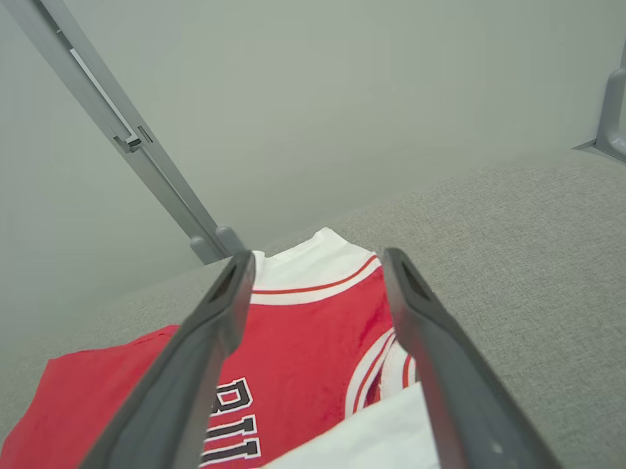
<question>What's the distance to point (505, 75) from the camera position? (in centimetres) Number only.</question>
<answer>64.4</answer>
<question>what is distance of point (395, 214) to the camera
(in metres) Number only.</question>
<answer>0.382</answer>
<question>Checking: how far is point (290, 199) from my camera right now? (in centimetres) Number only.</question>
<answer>72.7</answer>
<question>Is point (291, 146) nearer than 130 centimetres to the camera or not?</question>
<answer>yes</answer>
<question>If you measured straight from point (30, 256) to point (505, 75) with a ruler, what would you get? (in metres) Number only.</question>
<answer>1.096</answer>
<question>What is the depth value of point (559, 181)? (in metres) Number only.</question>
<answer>0.338</answer>
